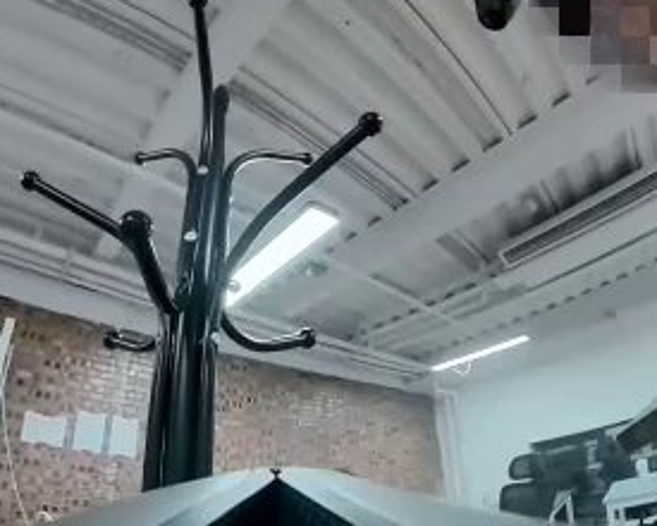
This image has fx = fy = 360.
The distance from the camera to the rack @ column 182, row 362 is 0.27 m.
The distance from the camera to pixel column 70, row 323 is 2.31 m.
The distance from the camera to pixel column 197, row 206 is 0.35 m.
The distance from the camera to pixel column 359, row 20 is 1.52 m.
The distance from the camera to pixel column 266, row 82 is 1.73 m.
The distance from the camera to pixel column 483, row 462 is 4.38 m.
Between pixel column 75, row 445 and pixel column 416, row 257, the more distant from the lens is pixel column 416, row 257.
